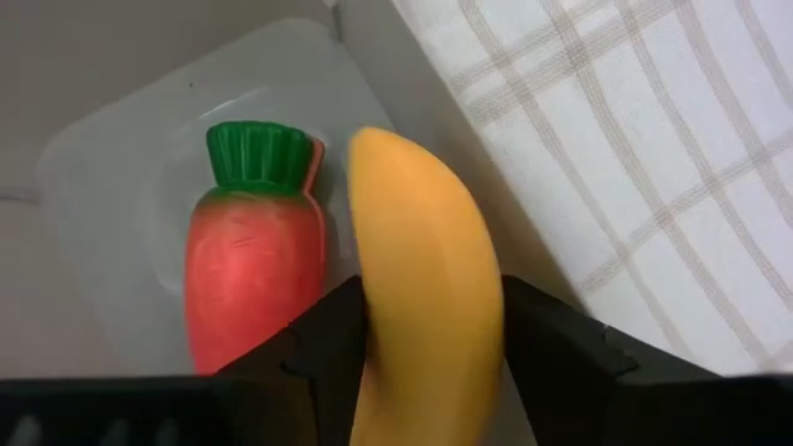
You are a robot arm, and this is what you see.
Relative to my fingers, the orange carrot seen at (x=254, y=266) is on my left.
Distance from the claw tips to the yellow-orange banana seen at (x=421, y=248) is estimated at 3.7cm.
